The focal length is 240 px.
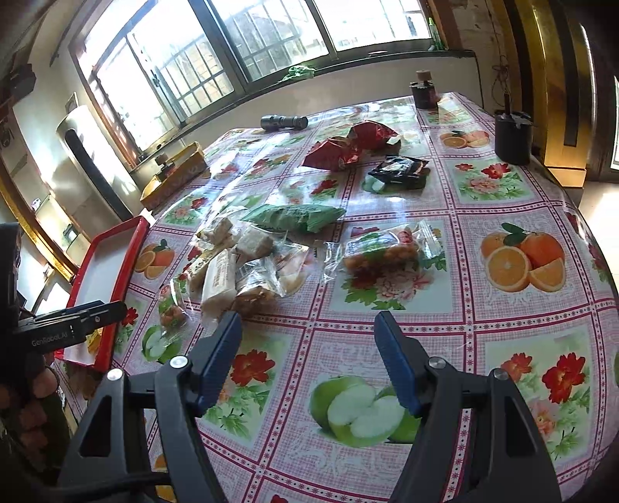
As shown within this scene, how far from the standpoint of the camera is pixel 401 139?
348 mm

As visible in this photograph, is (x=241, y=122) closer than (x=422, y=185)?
No

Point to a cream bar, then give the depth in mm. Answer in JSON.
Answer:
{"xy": [218, 277], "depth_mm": 206}

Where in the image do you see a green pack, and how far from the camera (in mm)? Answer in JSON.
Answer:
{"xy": [298, 218], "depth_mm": 251}

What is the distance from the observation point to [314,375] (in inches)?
6.13

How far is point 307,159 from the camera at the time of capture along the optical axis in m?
0.322

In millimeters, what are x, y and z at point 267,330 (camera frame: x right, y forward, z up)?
(-35, 198, -65)

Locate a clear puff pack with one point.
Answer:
(382, 252)

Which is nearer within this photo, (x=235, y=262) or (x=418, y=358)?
(x=418, y=358)

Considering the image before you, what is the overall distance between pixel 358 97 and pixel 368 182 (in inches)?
42.13

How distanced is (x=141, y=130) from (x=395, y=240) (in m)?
2.442

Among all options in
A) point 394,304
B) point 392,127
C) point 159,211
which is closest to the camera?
point 394,304

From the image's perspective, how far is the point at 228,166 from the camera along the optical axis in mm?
487

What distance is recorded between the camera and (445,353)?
0.424ft

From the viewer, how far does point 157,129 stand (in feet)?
5.276

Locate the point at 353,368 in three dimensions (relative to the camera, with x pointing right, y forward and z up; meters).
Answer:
(0.032, 0.150, -0.079)

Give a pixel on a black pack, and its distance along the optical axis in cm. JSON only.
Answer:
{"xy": [400, 170], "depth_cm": 25.2}

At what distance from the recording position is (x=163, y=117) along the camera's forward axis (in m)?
1.521

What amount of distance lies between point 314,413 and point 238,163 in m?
0.500

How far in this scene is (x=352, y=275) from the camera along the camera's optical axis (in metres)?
0.204

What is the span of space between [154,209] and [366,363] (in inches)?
21.14
